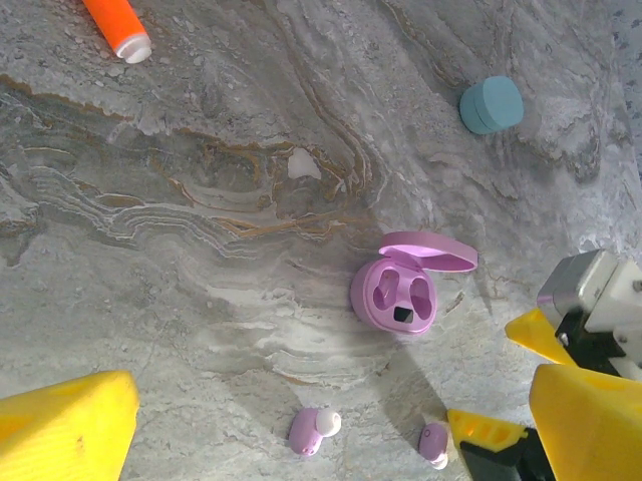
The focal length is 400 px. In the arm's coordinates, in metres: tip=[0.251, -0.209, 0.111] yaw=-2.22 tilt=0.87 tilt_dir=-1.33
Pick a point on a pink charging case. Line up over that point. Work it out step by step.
Pink charging case: pixel (393, 296)
Going straight down, the gripper lands at: (196, 356)
Offset right in the image ~ 0.104 m
Offset up in the image ~ 0.029 m
Image right, in the arm's axes = (cos(yaw), sin(yaw)) = (cos(-2.22), sin(-2.22)) = (-0.605, -0.797)
Image up, in the arm's axes = (-sin(yaw), cos(yaw)) = (0.797, -0.605)
Move = offset right * image right + offset up * image up = 0.104 * (-0.605, -0.797) + 0.029 * (0.797, -0.605) = (-0.040, -0.100) m
Target = tip + move = (0.251, -0.209) + (-0.040, -0.100) = (0.211, -0.309) m
Length of the move = sqrt((-0.040)**2 + (-0.100)**2) = 0.108 m
Lined up before moving (within 0.02 m)? 0.108 >= 0.02, so no
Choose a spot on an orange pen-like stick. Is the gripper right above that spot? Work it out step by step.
Orange pen-like stick: pixel (121, 27)
Going straight down, the gripper lands at: (196, 356)
Offset right in the image ~ -0.044 m
Offset up in the image ~ 0.130 m
Image right, in the arm's axes = (cos(yaw), sin(yaw)) = (cos(-2.22), sin(-2.22)) = (-0.605, -0.797)
Image up, in the arm's axes = (-sin(yaw), cos(yaw)) = (0.797, -0.605)
Move = offset right * image right + offset up * image up = -0.044 * (-0.605, -0.797) + 0.130 * (0.797, -0.605) = (0.130, -0.044) m
Target = tip + move = (0.251, -0.209) + (0.130, -0.044) = (0.381, -0.253) m
Length of the move = sqrt(0.130**2 + (-0.044)**2) = 0.137 m
Lined up (within 0.02 m)? 0.137 >= 0.02, so no
